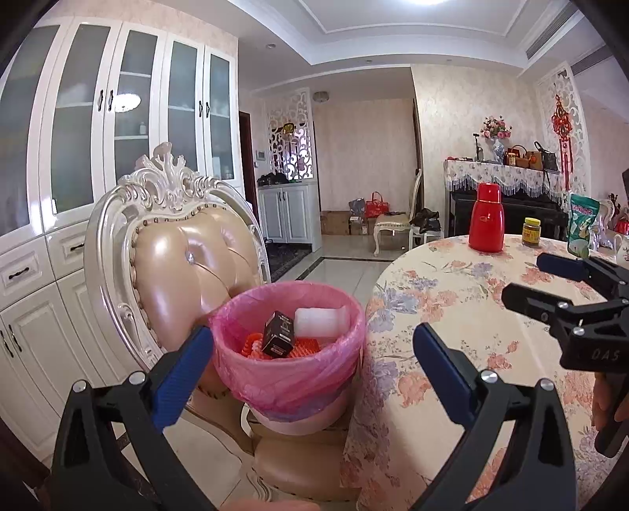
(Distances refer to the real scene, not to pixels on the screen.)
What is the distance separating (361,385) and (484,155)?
2999 millimetres

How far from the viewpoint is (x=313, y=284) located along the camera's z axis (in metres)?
0.468

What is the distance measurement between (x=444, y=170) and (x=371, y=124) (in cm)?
201.5

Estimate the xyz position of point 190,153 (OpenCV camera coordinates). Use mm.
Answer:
(-811, -697, 1341)

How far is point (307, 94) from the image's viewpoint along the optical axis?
3.001m

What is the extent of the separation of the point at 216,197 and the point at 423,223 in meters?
2.360

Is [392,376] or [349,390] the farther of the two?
[349,390]

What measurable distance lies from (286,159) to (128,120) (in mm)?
2769

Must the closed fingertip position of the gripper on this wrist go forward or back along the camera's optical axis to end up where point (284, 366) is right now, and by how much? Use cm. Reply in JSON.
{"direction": "forward", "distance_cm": 13.5}

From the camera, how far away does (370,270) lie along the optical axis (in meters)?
2.684

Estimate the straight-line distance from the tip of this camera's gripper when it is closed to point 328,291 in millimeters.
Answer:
323

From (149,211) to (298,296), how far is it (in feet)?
1.071

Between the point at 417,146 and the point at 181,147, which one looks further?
the point at 417,146

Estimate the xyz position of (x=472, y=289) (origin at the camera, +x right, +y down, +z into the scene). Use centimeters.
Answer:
(36.0, 6.8, 46.4)

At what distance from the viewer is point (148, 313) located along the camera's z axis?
276 millimetres

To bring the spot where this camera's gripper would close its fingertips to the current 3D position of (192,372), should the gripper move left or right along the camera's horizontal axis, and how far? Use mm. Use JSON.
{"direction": "left", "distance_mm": 52}

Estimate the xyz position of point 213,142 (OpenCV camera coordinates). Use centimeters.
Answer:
(-73.6, -85.1, 152.6)

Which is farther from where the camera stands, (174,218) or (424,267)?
(424,267)

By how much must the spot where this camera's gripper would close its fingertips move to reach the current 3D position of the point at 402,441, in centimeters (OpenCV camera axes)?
(9.2, 15.4, 5.6)

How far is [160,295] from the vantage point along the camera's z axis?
11.72 inches

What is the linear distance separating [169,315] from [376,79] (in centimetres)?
367.4

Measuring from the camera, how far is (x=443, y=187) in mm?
2478

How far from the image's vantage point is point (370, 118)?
12.004 ft

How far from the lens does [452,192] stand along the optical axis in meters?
2.188

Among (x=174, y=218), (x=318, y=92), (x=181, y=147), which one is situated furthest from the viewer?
(x=318, y=92)

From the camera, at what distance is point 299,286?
0.475m

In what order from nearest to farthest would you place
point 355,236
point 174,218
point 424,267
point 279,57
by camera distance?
point 174,218 → point 424,267 → point 279,57 → point 355,236
